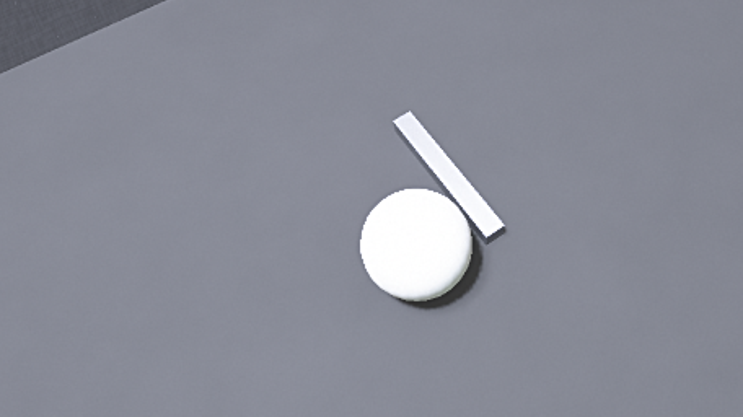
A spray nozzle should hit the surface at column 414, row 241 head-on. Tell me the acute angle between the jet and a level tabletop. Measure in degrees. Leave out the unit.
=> 68
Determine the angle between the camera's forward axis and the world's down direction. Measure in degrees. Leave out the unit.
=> 28
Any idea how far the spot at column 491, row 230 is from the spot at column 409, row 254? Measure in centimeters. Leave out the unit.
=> 4.6
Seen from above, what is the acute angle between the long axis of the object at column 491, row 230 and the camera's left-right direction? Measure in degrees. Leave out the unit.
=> 58
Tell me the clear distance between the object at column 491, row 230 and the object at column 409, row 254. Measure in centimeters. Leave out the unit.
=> 0.8
